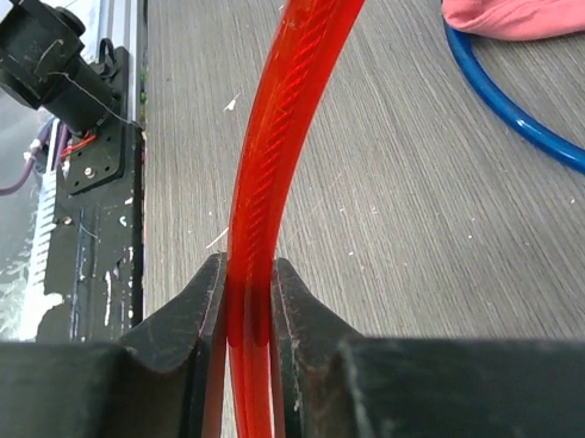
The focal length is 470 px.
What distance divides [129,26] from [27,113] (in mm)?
176

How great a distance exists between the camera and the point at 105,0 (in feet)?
2.103

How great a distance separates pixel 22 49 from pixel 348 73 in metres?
0.283

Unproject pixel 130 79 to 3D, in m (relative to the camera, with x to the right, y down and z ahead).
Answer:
(-0.184, -0.159, 0.516)

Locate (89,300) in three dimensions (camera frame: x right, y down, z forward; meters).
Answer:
(-0.175, 0.071, 0.393)

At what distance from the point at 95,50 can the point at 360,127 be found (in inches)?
15.46

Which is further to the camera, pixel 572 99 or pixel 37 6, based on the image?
pixel 37 6

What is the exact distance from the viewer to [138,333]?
0.083 m

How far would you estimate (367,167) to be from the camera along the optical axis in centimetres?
34.3

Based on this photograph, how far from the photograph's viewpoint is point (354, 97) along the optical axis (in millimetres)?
378

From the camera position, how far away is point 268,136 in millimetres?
95

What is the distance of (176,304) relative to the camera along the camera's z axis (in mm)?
99

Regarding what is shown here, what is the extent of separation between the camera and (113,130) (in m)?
0.473

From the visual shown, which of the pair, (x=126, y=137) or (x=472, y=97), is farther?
(x=126, y=137)

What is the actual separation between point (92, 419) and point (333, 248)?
29.4cm

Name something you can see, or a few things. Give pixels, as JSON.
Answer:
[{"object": "red cable", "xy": [274, 133]}]

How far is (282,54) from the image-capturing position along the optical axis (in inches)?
3.40

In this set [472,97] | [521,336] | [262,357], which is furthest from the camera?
[472,97]
